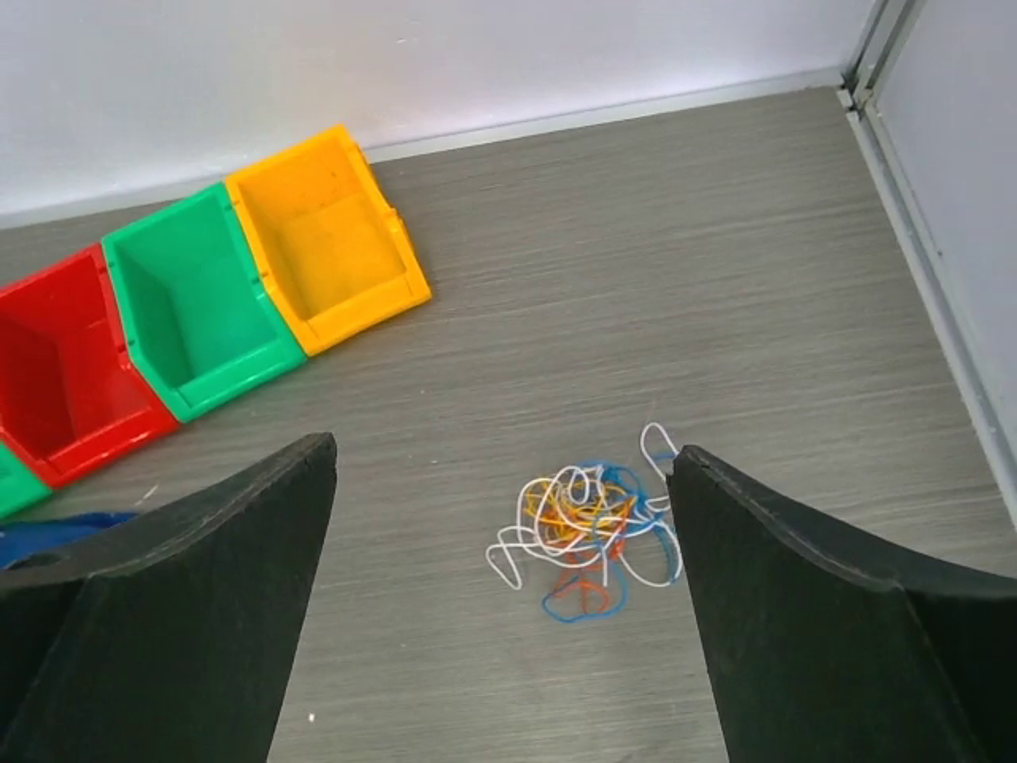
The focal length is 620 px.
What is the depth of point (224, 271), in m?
0.607
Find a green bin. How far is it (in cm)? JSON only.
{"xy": [207, 333], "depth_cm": 58.3}
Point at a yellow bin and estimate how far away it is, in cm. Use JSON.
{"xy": [329, 245], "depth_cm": 60.2}
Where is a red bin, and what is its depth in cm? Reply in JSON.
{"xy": [80, 406], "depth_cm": 57.4}
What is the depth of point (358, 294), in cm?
52.6
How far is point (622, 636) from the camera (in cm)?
44.0
